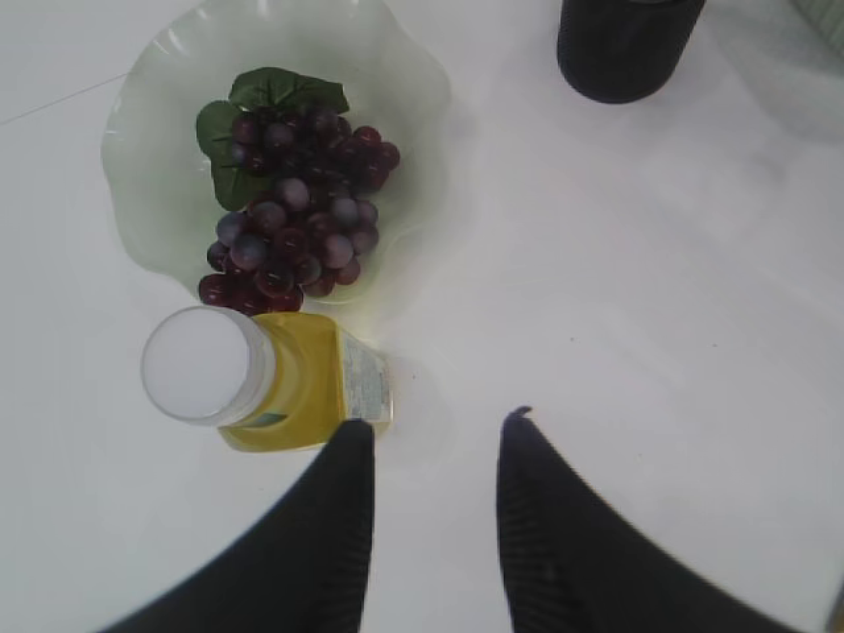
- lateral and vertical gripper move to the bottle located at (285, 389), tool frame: Left 0.055 m, down 0.048 m
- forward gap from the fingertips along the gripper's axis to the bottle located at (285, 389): 0.114 m
